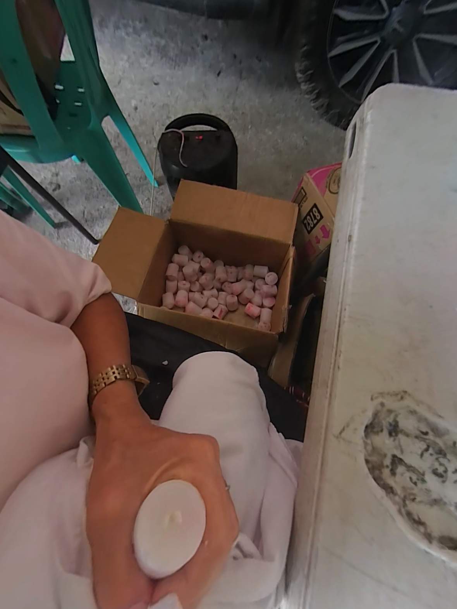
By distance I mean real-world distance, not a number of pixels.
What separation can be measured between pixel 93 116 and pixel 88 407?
0.881 meters

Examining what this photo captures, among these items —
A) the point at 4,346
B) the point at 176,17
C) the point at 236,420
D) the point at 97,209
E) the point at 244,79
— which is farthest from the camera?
the point at 176,17

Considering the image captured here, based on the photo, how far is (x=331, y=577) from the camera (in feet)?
0.480

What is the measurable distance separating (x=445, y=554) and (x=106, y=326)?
30.9 cm

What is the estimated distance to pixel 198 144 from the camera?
70.3cm

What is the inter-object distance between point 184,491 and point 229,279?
69.0cm

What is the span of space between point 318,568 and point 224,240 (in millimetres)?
653

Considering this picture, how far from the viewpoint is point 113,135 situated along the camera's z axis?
134.8 centimetres

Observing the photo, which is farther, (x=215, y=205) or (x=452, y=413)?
(x=215, y=205)

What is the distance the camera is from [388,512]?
153 millimetres

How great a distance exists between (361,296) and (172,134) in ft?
2.521

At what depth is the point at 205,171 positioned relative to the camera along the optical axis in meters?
0.683

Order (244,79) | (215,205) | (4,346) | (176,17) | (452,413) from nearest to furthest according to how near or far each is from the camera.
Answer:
(4,346) → (452,413) → (215,205) → (244,79) → (176,17)

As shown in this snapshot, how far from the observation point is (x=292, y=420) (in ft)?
1.174

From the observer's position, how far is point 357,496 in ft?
0.512

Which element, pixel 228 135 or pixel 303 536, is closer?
pixel 303 536

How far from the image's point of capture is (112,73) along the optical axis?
5.018ft

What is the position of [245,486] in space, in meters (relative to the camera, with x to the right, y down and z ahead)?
(0.014, 0.149, 0.193)

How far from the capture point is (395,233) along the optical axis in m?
0.210

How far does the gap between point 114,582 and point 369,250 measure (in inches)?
10.60

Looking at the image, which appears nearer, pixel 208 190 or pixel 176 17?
pixel 208 190

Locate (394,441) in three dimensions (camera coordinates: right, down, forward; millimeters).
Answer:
(119, 98, 169)

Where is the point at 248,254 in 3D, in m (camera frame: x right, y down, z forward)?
(0.062, -0.154, 0.725)
